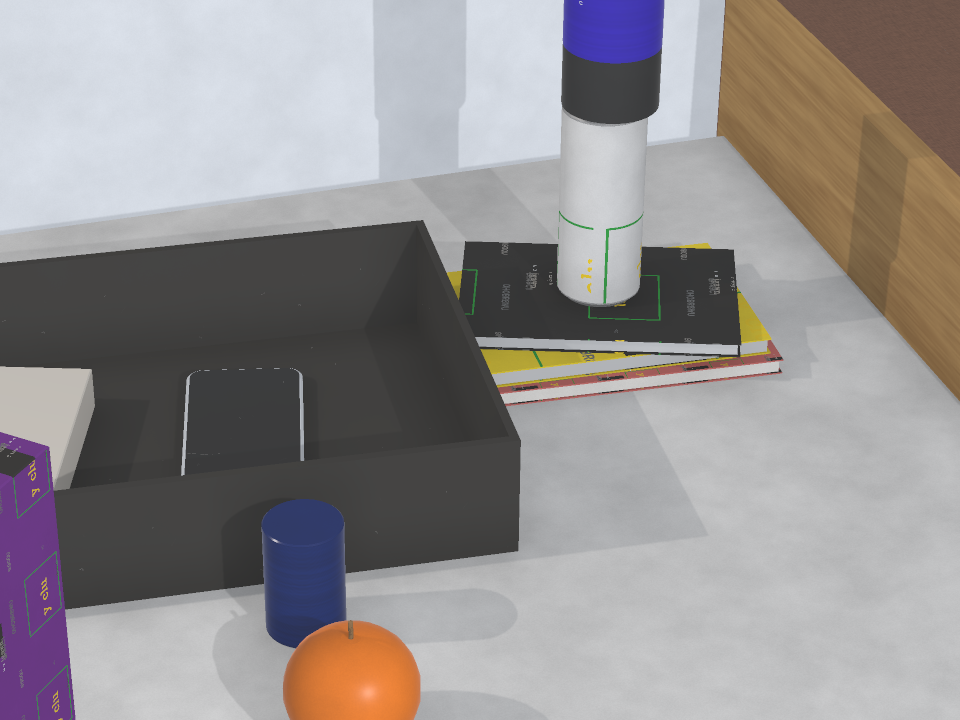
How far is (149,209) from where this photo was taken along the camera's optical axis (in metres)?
1.82

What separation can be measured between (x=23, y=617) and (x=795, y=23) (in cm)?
81.2

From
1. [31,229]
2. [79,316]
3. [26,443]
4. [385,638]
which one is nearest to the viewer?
[26,443]

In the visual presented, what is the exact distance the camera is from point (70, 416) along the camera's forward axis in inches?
58.21

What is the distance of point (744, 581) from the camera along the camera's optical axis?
1.40m

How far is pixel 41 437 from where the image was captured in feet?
4.79

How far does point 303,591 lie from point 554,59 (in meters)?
0.66

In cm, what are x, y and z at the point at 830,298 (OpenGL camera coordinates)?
(23.2, 4.1, -166.6)

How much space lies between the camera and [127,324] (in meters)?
1.58

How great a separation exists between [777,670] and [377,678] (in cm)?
22.9

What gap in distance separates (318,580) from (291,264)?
320 mm

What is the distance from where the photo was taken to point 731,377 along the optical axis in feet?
5.18

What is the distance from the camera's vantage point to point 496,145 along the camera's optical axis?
6.181 ft

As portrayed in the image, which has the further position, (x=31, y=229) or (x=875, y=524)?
(x=31, y=229)

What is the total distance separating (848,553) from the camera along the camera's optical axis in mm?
1422

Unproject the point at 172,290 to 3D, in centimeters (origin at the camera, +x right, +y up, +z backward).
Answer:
(-19.3, 4.4, -157.6)
